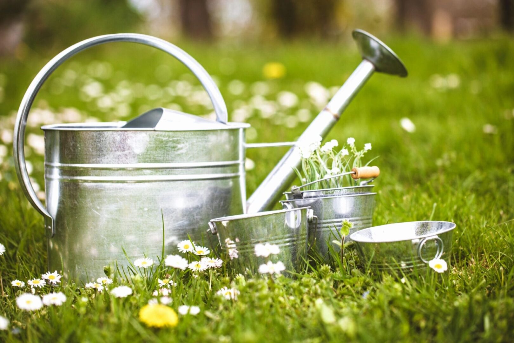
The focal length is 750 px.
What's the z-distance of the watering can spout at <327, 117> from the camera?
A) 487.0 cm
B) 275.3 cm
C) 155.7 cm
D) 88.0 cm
D
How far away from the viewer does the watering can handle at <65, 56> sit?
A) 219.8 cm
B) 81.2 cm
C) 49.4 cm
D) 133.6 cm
B
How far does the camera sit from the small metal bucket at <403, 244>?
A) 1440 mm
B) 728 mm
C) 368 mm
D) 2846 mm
B
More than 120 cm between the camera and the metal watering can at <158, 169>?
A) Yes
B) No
B
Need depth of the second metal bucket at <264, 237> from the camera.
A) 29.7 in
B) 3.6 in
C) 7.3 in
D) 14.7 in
A
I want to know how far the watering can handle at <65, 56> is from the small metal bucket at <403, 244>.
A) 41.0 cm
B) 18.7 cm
A
